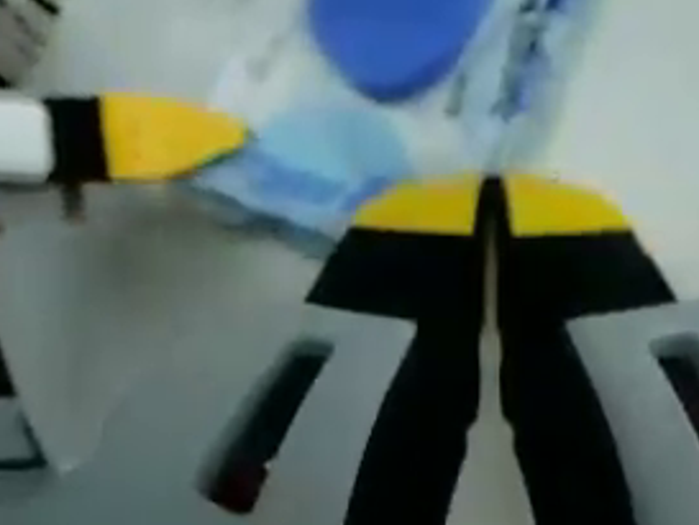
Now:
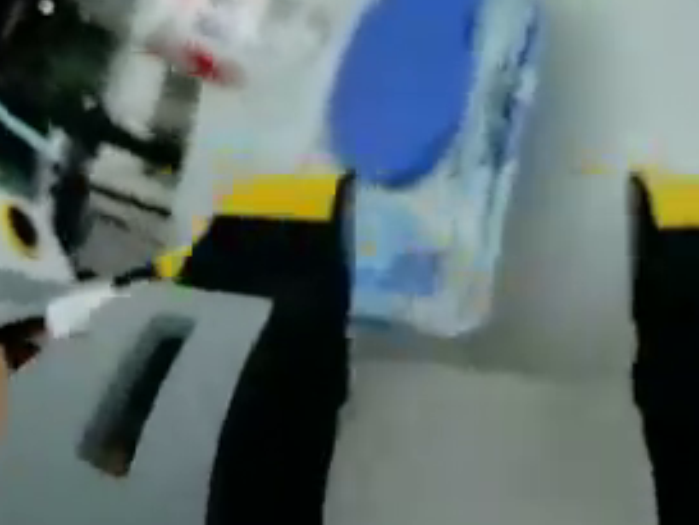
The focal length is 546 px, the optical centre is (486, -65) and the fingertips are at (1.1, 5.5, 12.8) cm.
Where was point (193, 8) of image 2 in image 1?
out of view
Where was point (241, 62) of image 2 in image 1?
out of view
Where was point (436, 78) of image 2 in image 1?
out of view
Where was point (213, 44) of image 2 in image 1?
out of view
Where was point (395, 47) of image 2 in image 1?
out of view
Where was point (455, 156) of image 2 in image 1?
[456, 89]
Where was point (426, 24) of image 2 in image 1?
out of view
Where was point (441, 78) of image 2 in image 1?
out of view
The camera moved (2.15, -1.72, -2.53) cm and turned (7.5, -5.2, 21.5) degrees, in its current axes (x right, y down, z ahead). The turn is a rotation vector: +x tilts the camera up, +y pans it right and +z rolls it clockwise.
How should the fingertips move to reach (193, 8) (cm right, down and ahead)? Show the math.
Match in image 1: out of view, so can't triangulate
Estimated depth ~ 21.8 cm
Right of the camera ~ -13.2 cm
Down from the camera ~ 3.3 cm
From the fingertips = (right, down, depth) - fingertips = (-13.2, 3.3, 21.8) - (1.1, 5.5, 12.8) = (-14.3, -2.2, 9.0) cm
Between the fingers? no
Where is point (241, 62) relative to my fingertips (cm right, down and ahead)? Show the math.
Match in image 1: out of view, so can't triangulate
Estimated depth ~ 23.1 cm
Right of the camera ~ -11.4 cm
Down from the camera ~ 6.0 cm
From the fingertips = (right, down, depth) - fingertips = (-11.4, 6.0, 23.1) - (1.1, 5.5, 12.8) = (-12.5, 0.5, 10.3) cm
Between the fingers? no
